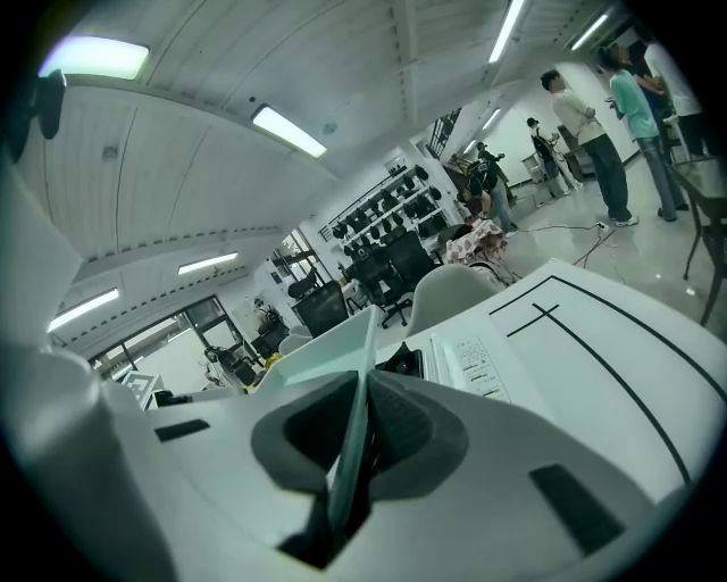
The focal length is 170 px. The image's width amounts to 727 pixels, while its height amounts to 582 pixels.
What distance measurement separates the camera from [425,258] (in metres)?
2.022

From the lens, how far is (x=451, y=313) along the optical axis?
1.973 feet

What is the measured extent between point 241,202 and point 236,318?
2.825 meters

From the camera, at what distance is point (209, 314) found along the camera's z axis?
3271mm

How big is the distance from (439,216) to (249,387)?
3.287 meters

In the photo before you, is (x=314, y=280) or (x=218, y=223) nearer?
(x=314, y=280)

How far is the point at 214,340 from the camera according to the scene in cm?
310.5

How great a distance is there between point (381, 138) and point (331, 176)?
1229mm

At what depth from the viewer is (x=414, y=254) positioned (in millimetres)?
2040

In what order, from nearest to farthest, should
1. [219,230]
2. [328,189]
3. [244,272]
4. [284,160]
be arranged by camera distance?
[284,160] < [219,230] < [328,189] < [244,272]

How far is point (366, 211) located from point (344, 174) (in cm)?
112.7

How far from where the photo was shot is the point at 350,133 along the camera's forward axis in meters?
2.181

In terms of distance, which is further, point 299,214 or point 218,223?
point 299,214

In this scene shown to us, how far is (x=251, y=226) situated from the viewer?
2.900 m

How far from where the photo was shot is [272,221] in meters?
3.231

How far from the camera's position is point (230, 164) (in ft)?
4.634

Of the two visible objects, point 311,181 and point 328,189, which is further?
point 328,189

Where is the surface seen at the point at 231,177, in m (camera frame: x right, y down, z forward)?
(-1.645, -1.366, 1.599)

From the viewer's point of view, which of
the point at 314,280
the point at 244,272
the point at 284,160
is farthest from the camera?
the point at 244,272

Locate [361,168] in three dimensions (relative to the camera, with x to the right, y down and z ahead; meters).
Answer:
(-0.036, -2.338, 2.980)

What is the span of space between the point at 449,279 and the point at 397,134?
3.434 meters

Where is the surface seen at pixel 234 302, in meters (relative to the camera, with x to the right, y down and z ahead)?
(-3.245, 0.381, 3.721)

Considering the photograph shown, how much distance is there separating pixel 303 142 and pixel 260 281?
3.921m
